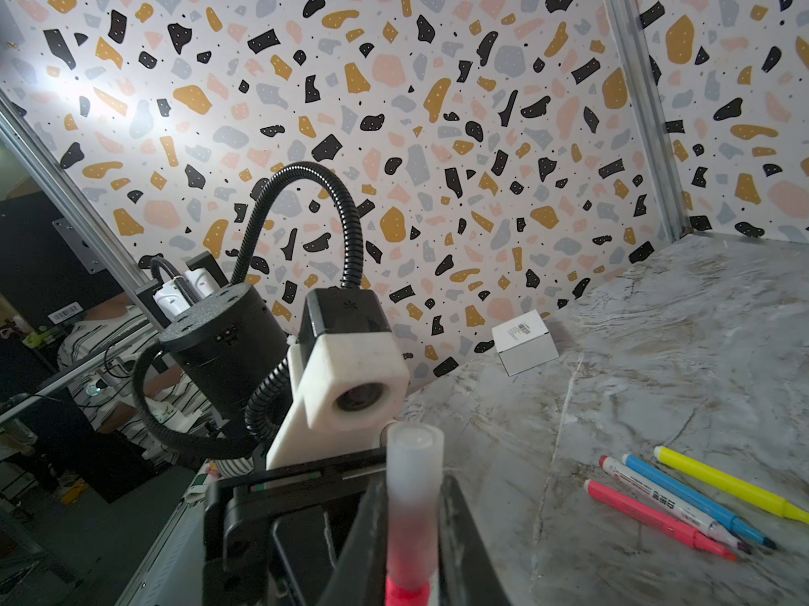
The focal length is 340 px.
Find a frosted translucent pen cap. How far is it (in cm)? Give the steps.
Pixel: (413, 471)
Edges: (389, 506), (437, 507)
Size in pixels = √((437 − 389)² + (507 − 506)²) = 48 px
Real size ≈ 1.2 cm
Depth = focal length × real size / size in pixels = 340 × 1.2 / 48 = 8.5 cm
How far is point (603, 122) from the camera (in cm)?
67.8
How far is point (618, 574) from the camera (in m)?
0.302
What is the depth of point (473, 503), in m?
0.431
